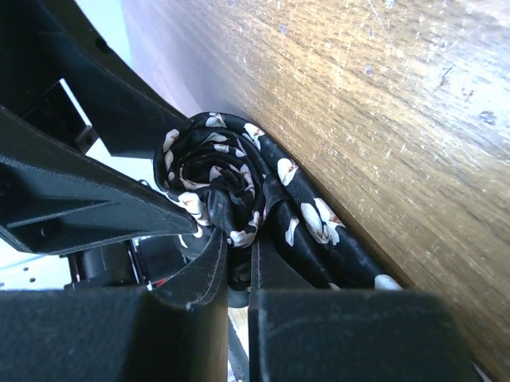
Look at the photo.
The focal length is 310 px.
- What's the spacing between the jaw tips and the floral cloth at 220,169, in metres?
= 0.033
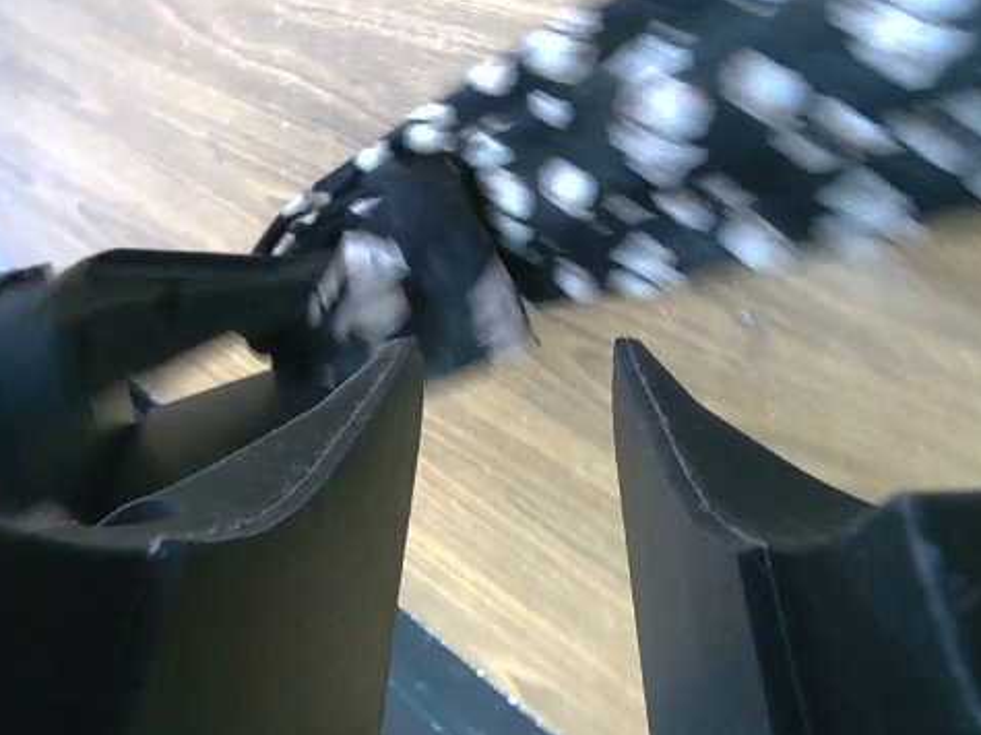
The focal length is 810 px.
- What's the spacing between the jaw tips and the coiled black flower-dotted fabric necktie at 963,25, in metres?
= 0.099
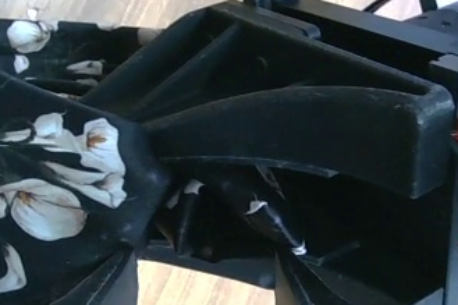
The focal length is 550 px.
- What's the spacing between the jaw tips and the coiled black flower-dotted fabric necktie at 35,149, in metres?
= 0.053
